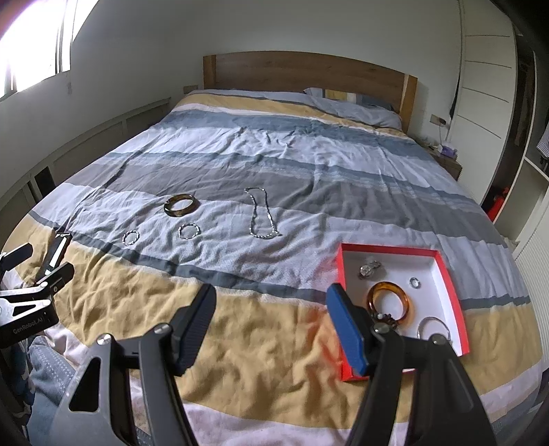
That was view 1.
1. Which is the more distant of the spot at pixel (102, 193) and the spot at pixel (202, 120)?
It would be the spot at pixel (202, 120).
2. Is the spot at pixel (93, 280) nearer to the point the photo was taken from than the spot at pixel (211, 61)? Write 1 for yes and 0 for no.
1
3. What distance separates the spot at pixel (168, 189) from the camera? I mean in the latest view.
It's about 48.6 centimeters away.
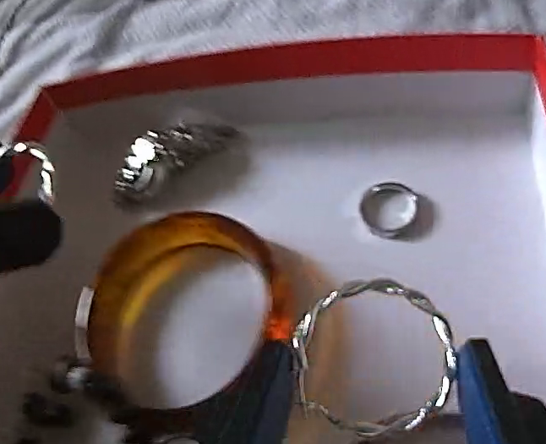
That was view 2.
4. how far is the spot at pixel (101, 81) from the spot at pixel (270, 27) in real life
Just about 9.2 centimeters.
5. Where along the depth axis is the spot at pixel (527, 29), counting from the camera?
About 20.5 centimeters.
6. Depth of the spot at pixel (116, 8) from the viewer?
30.8 centimeters from the camera.
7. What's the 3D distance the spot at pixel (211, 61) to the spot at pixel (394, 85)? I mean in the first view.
Roughly 159.0 centimeters.
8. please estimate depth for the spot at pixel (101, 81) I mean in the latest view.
Close to 20.4 centimeters.
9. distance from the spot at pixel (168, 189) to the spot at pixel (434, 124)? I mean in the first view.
Roughly 217.3 centimeters in a straight line.
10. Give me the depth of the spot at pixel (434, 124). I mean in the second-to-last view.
I'd estimate 140.9 centimeters.
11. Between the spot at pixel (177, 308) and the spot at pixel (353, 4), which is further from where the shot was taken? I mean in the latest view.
The spot at pixel (353, 4).
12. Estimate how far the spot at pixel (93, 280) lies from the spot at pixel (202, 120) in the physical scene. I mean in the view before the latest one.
I'd say 103.6 centimeters.
